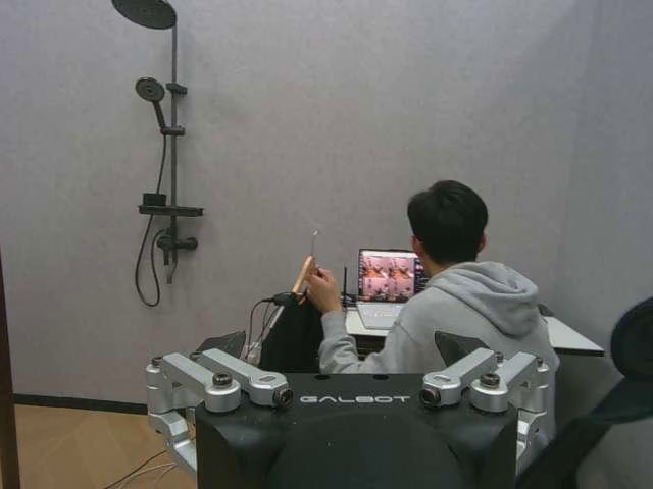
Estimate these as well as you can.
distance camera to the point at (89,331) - 80 in
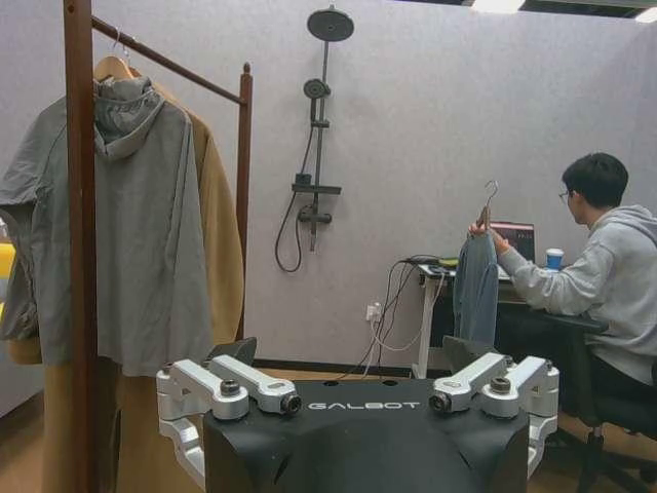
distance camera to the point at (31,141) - 37 in
